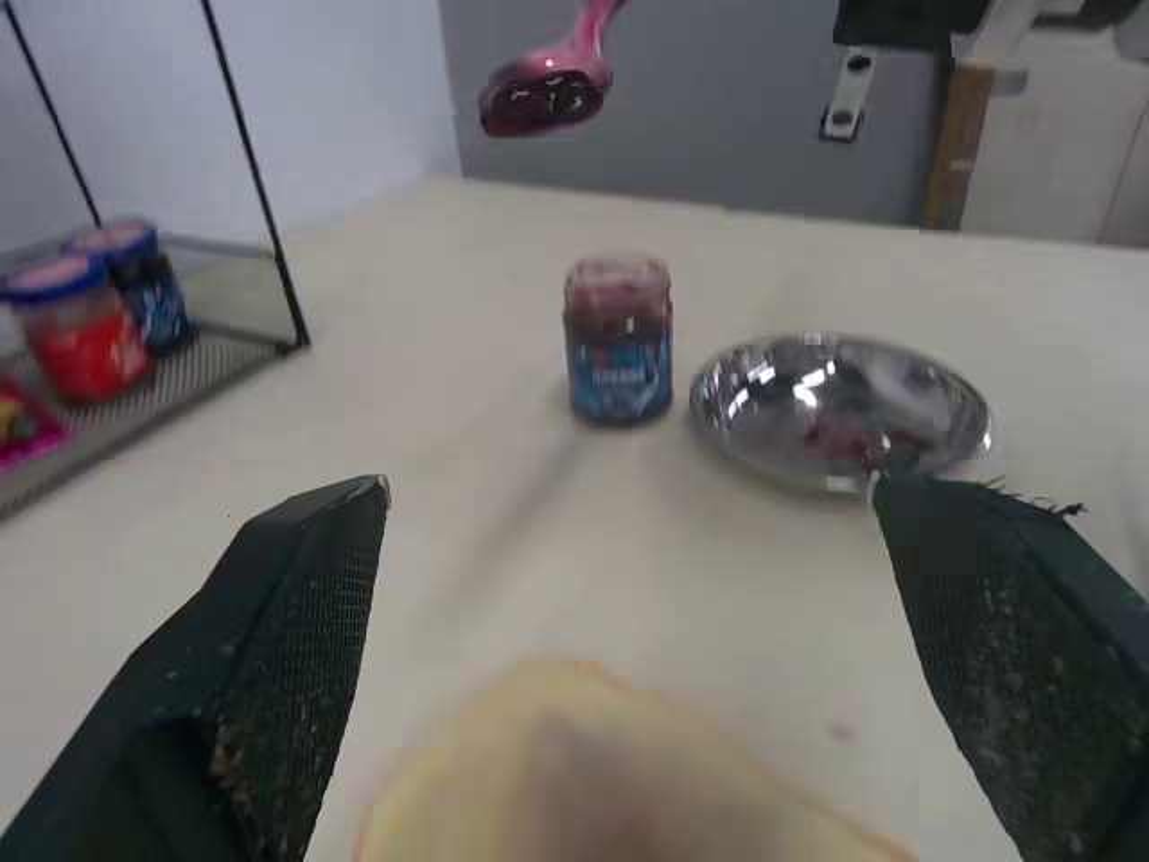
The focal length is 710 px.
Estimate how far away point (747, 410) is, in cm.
37.1
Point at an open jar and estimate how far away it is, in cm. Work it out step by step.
Pixel: (620, 340)
Endpoints: (617, 255), (617, 426)
Size in pixels = 426 − 255 = 171 px
True size ≈ 8.7 cm
Distance = focal length × true size ÷ size in pixels = 710 × 8.7 ÷ 171 = 36.1 cm
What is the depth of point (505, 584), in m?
0.292
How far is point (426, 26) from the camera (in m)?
0.833
